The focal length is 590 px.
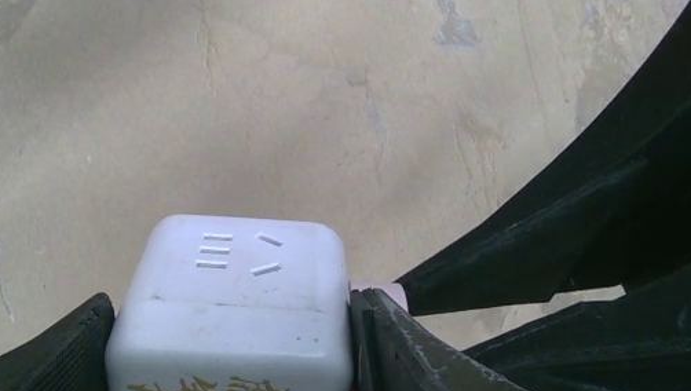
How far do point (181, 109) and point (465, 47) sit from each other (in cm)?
17.9

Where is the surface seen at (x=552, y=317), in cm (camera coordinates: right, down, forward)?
(4.9, 2.9, 14.7)

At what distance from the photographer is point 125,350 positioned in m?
0.122

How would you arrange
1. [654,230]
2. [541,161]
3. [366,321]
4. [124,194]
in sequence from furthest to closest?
[541,161], [124,194], [654,230], [366,321]

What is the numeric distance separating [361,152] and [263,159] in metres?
0.056

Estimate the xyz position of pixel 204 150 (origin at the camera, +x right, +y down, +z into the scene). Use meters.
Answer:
(-0.070, -0.022, 0.283)

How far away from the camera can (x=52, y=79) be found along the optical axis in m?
0.258

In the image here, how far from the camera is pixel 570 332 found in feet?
0.459

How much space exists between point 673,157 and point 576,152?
0.021 m

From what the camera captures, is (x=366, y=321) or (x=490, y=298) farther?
(x=490, y=298)

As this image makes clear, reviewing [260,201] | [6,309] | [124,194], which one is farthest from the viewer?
[260,201]

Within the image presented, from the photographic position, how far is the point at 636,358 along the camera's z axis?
134 millimetres

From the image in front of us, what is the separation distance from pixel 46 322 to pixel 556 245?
0.202 metres

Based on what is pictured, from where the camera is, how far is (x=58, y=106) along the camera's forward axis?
0.842ft

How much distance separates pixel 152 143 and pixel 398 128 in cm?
13.6

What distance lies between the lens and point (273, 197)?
0.967ft

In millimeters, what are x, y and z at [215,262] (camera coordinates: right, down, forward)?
(-33, 17, 145)

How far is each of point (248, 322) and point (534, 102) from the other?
29.7cm

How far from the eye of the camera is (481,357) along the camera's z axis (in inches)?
6.00

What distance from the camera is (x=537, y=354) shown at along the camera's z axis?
0.469 feet

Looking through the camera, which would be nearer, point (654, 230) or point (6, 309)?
point (654, 230)

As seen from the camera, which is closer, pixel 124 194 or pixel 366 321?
pixel 366 321

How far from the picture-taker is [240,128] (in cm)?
29.3
